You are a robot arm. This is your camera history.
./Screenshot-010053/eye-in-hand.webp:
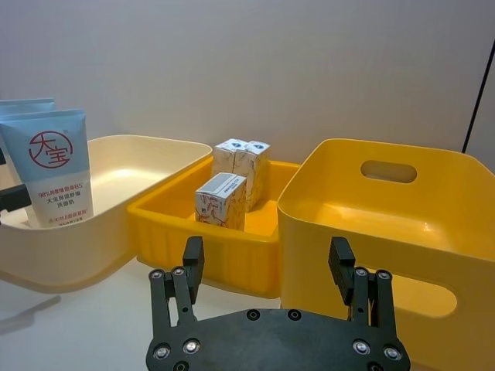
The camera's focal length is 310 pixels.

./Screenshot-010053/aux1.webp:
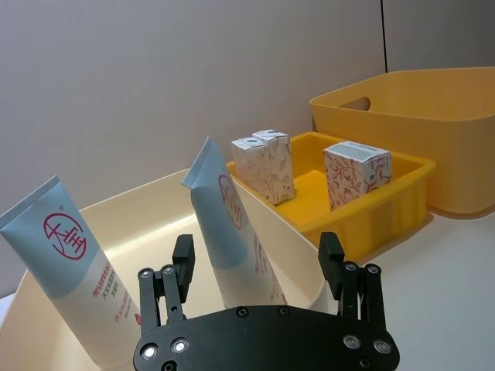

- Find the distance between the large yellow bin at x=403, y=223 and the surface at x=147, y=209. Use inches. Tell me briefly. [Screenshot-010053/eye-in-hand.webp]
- Somewhere around 15 in.
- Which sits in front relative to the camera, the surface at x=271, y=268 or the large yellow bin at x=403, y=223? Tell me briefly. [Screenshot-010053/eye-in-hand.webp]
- The surface at x=271, y=268 is closer to the camera.
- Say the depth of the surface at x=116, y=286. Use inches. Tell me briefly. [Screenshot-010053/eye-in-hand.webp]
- Close to 13 in.
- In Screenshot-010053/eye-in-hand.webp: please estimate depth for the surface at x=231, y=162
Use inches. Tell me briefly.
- Maybe 18 in.
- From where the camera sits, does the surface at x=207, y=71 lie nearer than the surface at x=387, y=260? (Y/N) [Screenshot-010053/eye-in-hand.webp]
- N
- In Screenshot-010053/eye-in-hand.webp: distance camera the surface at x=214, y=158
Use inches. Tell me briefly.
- I'd estimate 18 in.
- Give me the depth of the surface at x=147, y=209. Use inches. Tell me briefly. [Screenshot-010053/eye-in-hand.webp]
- 14 in.
